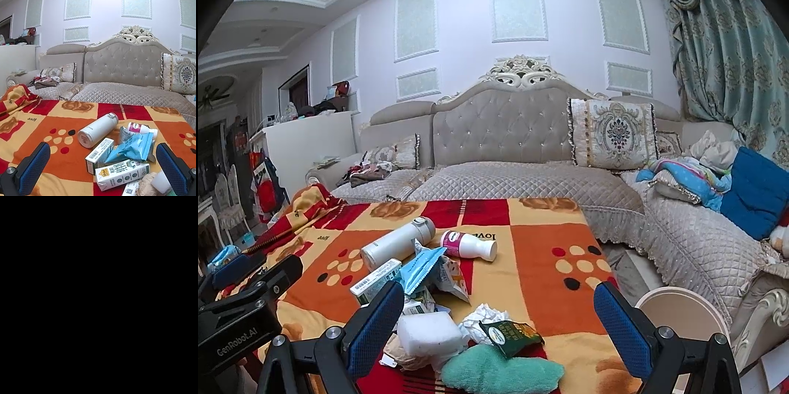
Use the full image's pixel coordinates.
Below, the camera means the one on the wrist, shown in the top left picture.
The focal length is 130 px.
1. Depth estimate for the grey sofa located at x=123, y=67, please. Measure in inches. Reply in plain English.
The grey sofa located at x=123, y=67 lies at roughly 67 inches from the camera.
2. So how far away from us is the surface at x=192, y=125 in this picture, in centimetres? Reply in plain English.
Seen from the camera, the surface at x=192, y=125 lies at a depth of 109 centimetres.
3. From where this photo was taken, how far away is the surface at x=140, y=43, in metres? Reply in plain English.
The range from the camera to the surface at x=140, y=43 is 1.71 metres.
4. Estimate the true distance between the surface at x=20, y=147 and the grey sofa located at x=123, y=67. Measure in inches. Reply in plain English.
The actual distance between the surface at x=20, y=147 and the grey sofa located at x=123, y=67 is close to 62 inches.
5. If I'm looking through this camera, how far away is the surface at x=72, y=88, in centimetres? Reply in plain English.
The distance between the lens and the surface at x=72, y=88 is 163 centimetres.
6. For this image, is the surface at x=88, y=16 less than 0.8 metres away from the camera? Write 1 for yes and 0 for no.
0
